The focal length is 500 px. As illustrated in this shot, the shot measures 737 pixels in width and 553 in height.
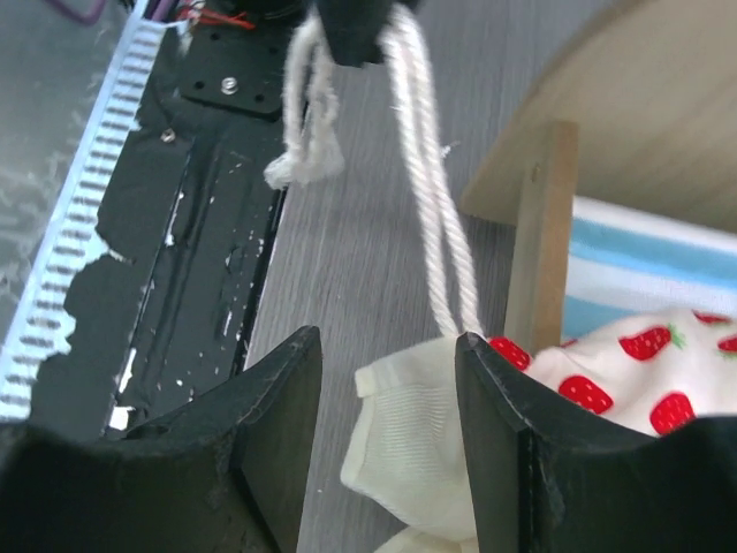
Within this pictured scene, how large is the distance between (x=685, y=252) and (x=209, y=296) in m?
0.27

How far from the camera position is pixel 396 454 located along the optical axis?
6.86 inches

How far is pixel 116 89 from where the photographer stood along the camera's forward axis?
1.112 ft

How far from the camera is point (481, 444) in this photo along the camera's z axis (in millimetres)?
102

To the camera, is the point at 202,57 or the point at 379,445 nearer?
the point at 379,445

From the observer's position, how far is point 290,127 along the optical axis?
212mm

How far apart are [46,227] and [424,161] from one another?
260 millimetres

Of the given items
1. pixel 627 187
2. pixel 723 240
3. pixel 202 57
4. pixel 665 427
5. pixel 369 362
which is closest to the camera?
pixel 665 427

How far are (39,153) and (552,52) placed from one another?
1.217 ft

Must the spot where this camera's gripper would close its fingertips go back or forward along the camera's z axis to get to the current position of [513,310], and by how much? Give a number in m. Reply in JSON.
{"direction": "forward", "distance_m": 0.085}

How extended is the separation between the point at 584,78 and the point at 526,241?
75mm

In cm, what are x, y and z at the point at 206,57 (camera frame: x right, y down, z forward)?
(-11.0, -15.0, 34.8)

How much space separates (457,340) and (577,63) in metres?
0.13

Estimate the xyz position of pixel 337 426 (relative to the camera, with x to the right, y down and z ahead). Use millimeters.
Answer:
(-18, 89, 297)

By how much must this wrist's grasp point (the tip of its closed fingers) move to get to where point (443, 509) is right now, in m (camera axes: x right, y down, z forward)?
(0.019, 0.055, 0.009)

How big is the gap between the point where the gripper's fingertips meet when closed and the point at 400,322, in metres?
0.17

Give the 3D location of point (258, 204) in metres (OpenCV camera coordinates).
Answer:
(-0.071, -0.047, 0.329)

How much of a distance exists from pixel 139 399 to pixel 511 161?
0.814 ft

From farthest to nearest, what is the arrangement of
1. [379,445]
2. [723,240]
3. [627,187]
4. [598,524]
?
[627,187] > [723,240] > [379,445] > [598,524]

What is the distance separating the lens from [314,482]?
0.942 ft

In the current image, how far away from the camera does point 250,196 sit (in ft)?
1.08

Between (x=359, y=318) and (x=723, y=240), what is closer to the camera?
(x=723, y=240)

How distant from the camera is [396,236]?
13.09 inches

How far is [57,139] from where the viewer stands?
32.5 centimetres

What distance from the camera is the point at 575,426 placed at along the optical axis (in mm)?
75

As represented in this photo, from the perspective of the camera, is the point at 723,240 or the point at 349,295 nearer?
the point at 723,240

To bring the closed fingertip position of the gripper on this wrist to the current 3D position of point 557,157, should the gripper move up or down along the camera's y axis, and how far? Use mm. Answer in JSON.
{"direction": "up", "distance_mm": 73}
